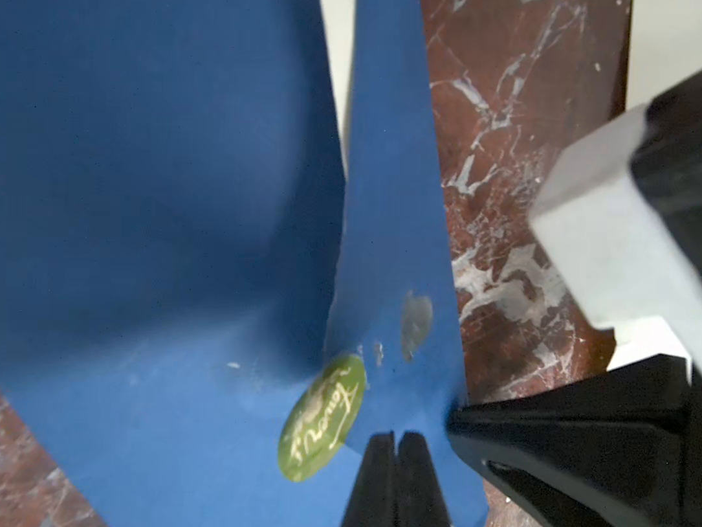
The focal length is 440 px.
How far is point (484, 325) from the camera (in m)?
0.156
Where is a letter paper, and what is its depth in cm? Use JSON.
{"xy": [336, 11], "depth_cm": 9.8}
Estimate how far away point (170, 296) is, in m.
0.103
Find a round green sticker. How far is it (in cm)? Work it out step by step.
Position in the image: (323, 417)
Opposite edges: (295, 405), (349, 430)
Size in pixels = sqrt((349 - 295)**2 + (430 - 405)**2) = 60 px
Actual size ~ 1.6 cm
Depth = focal length * actual size / size in pixels = 440 * 1.6 / 60 = 11.7 cm
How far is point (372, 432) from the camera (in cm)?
14.4
